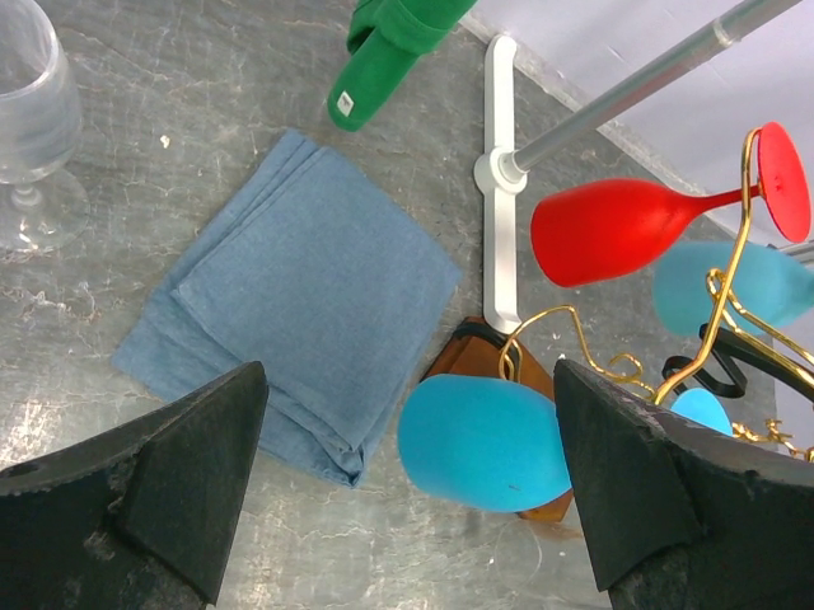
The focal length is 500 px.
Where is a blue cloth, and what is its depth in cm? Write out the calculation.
Pixel: (312, 280)
Opposite edges: (193, 245), (418, 363)
Size in the image = √((418 - 193)² + (363 - 245)²) = 254 px
Real size ≈ 20.8 cm
Distance from the camera = focal length × real size / size in the image = 500 × 20.8 / 254 = 40.9 cm
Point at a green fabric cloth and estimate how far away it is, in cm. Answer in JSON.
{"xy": [391, 32], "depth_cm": 30.4}
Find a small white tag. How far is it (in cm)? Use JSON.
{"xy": [346, 102], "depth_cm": 36.3}
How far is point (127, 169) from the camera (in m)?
0.369
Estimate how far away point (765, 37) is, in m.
0.546
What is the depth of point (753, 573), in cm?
6.4
